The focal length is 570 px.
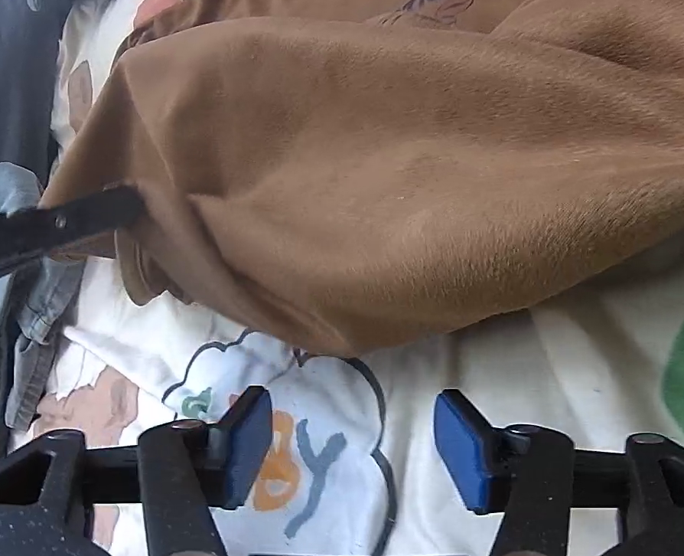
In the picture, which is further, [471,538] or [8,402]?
[8,402]

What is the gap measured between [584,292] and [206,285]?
150mm

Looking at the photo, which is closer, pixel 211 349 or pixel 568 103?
pixel 568 103

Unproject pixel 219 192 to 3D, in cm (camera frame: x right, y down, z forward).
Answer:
(-5.2, -3.6, 23.6)

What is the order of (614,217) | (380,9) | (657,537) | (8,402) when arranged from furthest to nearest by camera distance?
(8,402)
(380,9)
(614,217)
(657,537)

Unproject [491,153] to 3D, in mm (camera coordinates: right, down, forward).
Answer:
(41, -34, 152)

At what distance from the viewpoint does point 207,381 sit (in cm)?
29.4

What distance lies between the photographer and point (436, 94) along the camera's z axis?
0.16 m

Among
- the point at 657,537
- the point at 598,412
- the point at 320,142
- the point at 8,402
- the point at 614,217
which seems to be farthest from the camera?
the point at 8,402

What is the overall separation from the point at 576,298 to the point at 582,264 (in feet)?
0.17

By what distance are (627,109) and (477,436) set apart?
8.9cm

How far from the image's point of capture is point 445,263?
0.13 m

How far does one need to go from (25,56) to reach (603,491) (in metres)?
0.81

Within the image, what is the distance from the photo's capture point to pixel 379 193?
0.16m

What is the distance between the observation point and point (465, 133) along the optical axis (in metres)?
0.16

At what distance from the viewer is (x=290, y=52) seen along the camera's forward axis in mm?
197

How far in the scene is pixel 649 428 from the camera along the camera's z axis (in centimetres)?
14.2

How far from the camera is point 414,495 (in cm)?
19.0

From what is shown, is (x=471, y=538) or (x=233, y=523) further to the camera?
(x=233, y=523)

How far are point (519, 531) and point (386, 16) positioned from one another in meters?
0.29

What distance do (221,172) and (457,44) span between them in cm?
11.7

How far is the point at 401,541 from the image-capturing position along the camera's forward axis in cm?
18.6

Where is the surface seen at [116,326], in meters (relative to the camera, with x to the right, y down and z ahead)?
(-0.174, 0.038, 0.415)
